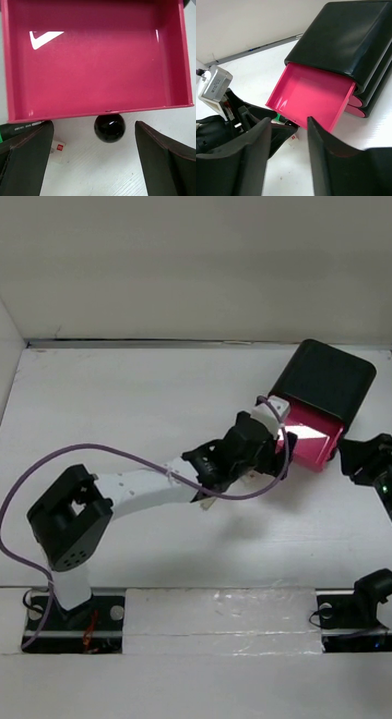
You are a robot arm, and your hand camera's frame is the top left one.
remaining fingertip advance to the green marker at pixel x=0, y=132: 4.1 centimetres
range to the small white block at pixel x=58, y=150 from gripper tips: 13.8 centimetres
lateral move to align with the green marker at pixel x=0, y=132: left 14.0 centimetres
